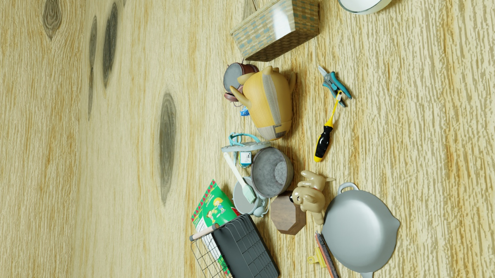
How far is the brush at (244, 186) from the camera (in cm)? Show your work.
Opposite edges: (227, 152), (253, 202)
Real size across the view ≈ 17.9 cm
Apparent size = √((253 − 227)² + (202 − 152)²) = 56 px
Focal length ≈ 350 px
Distance from the camera = focal length × real size / apparent size = 350 × 17.9 / 56 = 111.9 cm
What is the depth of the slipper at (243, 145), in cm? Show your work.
Opposite edges: (221, 148), (270, 145)
Real size across the view ≈ 15.0 cm
Apparent size = √((270 − 221)² + (148 − 145)²) = 49 px
Distance from the camera = focal length × real size / apparent size = 350 × 15.0 / 49 = 107.1 cm
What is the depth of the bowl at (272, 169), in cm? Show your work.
Opposite edges: (270, 146), (270, 197)
Real size across the view ≈ 14.8 cm
Apparent size = 197 − 146 = 51 px
Distance from the camera = focal length × real size / apparent size = 350 × 14.8 / 51 = 101.6 cm
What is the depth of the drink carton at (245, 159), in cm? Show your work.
Opposite edges: (244, 151), (244, 167)
Real size across the view ≈ 5.0 cm
Apparent size = 167 − 151 = 16 px
Distance from the camera = focal length × real size / apparent size = 350 × 5.0 / 16 = 109.4 cm
